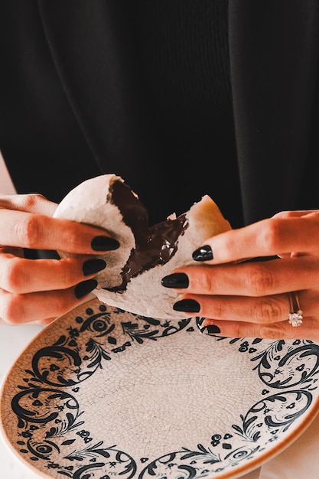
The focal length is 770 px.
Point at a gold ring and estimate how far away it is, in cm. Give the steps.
Location: (294, 310)
Edges: (292, 291), (297, 325)
Size in the image = √((297 − 292)² + (325 − 291)²) = 34 px
True size ≈ 1.9 cm
Distance = focal length × true size / size in the image = 770 × 1.9 / 34 = 43.0 cm
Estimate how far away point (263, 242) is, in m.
0.391
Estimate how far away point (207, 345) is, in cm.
50.4
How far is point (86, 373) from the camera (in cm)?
50.1
